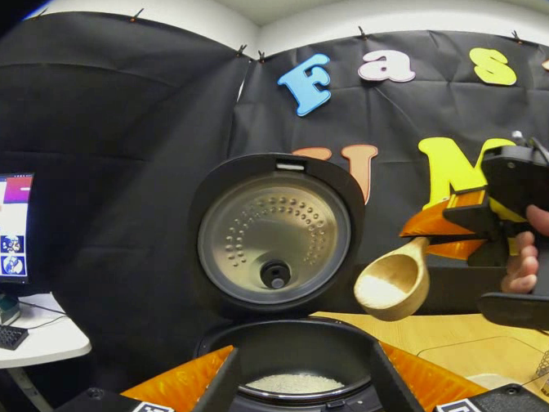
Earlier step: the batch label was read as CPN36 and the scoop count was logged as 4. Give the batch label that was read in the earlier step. The batch label was CPN36.
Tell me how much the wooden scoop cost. I can't tell the scoop's price from a photo.
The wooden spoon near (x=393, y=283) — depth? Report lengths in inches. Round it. 9 inches.
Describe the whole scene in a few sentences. An open black cooker with white grains inside sits between the orange fingers of a gripper, its round metal inner lid facing the camera. To the right, another gripper with orange fingers holds a wooden scoop, with part of a person's hand at the edge. Behind them hangs a black cloth with large colorful letters, and a white table and a screen are on the left.
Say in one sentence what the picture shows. The picture shows a wooden scoop held by an orange-fingered gripper near an open black cooker containing white grains, in front of a black cloth backdrop.
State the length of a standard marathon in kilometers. A standard marathon is about 42.195 kilometers long.
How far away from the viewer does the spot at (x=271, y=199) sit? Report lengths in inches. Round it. 11 inches.
